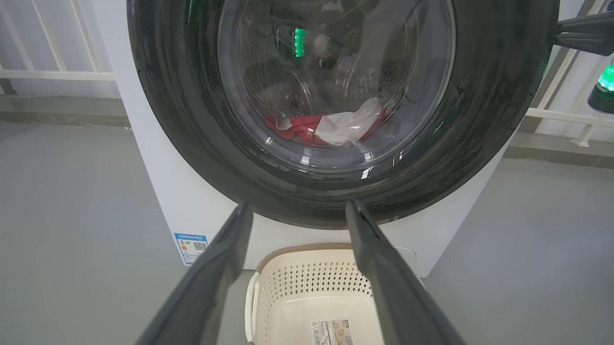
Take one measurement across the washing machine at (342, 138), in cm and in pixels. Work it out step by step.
Physical span ~ 52.3 cm
Edges: (135, 138), (509, 138)
Apparent span = 509 - 135 = 374 px
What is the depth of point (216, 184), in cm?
35.8
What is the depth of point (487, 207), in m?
0.803
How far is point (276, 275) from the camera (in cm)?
46.7
